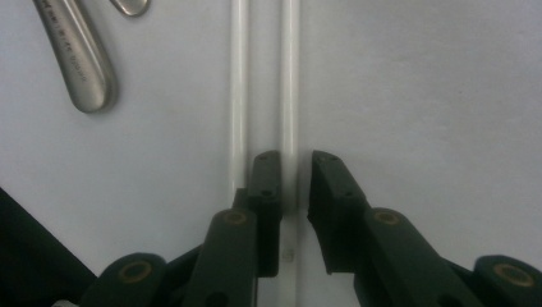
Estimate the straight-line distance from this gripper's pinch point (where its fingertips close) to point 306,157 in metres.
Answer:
0.012

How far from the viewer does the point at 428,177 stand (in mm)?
110

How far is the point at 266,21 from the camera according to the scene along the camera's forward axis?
0.102 m

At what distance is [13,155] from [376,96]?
0.476 feet

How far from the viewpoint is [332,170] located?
8.1 centimetres

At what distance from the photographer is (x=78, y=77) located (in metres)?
0.101

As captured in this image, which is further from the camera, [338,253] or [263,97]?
[263,97]

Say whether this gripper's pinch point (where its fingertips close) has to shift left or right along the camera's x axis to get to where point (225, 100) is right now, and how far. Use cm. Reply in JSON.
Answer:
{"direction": "left", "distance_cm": 2.6}

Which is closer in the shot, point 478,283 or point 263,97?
point 478,283

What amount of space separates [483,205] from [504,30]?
0.221 feet

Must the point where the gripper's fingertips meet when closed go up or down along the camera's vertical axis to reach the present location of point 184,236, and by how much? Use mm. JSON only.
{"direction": "down", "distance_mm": 28}

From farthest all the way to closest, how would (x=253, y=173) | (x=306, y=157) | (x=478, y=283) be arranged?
1. (x=306, y=157)
2. (x=253, y=173)
3. (x=478, y=283)

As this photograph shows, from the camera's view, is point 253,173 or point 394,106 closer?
point 253,173

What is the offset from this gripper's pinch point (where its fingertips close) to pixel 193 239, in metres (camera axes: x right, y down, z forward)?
(-0.041, 0.029, 0.003)

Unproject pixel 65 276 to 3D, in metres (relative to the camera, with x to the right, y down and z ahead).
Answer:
(-0.087, 0.052, 0.117)

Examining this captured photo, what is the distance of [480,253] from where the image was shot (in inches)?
4.53

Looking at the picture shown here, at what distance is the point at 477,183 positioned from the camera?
11.1cm

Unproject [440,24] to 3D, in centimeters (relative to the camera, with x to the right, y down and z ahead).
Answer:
(6.3, -4.8, 10.2)

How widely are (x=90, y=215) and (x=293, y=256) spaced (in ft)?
0.278

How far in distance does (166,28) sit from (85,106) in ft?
0.139

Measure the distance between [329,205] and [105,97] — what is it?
8.9 cm

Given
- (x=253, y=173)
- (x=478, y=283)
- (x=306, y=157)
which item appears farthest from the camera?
(x=306, y=157)

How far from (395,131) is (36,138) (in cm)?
14.2

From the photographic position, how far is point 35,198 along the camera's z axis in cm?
11.3

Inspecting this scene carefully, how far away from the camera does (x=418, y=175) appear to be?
0.362 feet

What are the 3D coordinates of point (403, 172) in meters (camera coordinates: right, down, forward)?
(0.053, 0.007, 0.110)

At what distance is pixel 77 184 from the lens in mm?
112
